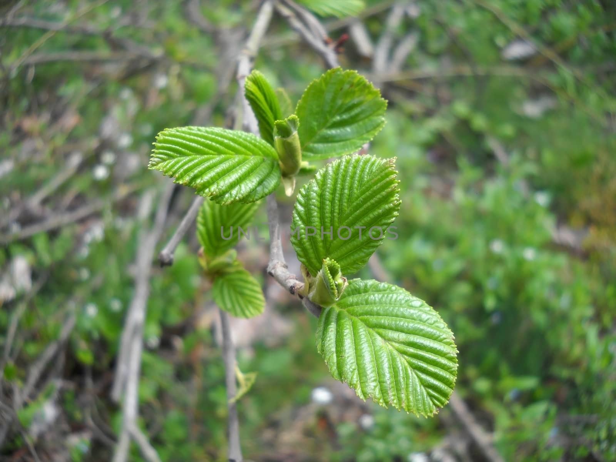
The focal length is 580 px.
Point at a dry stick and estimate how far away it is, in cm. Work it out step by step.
Location: (180, 232)
Opposite edges: (161, 265), (201, 196)
Size in pixels = √((201 - 161)² + (265 - 196)²) = 80 px
Real size ≈ 3.1 cm
Depth = focal length · real size / size in pixels = 580 · 3.1 / 80 = 22.5 cm
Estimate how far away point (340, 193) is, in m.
0.18
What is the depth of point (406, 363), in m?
0.18
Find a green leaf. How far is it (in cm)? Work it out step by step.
Location: (389, 347)
Opposite edges: (332, 305), (451, 394)
Size in pixels = √((451 - 332)² + (394 - 305)²) = 149 px
Real size ≈ 4.6 cm
Depth = focal length · real size / size in pixels = 580 · 4.6 / 149 = 17.9 cm
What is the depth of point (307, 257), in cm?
19.2
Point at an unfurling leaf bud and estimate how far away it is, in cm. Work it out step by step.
Location: (288, 145)
Opposite edges: (286, 118), (289, 195)
Size in pixels = √((289 - 286)² + (195 - 118)²) = 77 px
Real size ≈ 2.6 cm
Depth = focal length · real size / size in pixels = 580 · 2.6 / 77 = 19.6 cm
